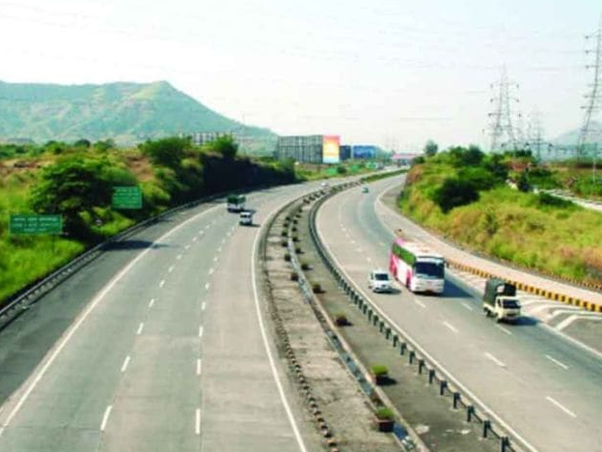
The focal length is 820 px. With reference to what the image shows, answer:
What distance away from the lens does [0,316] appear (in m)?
48.7

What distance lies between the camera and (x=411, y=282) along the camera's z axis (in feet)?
200

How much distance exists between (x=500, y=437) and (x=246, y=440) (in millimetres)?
9178

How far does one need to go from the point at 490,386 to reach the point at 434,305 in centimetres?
1880

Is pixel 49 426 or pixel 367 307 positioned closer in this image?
pixel 49 426

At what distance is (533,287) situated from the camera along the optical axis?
63.0 meters

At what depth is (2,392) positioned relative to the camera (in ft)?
115

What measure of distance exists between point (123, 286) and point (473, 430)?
115 ft

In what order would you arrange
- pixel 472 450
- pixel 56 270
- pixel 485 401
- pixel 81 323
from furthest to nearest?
1. pixel 56 270
2. pixel 81 323
3. pixel 485 401
4. pixel 472 450

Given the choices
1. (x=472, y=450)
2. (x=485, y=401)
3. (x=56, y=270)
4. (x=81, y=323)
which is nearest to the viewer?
(x=472, y=450)

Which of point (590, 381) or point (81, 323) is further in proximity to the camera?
point (81, 323)

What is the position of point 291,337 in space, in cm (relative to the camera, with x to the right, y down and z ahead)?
(-52, 631, 4662)

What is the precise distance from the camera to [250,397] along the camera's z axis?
3511 cm

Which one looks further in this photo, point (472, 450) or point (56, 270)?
point (56, 270)

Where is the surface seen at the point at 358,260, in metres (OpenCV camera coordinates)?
(5.45, 3.26, 78.26)

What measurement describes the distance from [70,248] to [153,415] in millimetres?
46073

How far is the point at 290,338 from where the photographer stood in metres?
46.4

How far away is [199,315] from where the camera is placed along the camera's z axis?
5132 cm

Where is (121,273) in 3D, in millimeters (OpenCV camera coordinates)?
(-14509, 3856, 66399)

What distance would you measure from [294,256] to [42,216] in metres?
23.6

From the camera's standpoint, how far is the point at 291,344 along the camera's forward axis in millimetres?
44991

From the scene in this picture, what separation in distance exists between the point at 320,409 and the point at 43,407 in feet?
36.6

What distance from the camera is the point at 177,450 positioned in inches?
1129
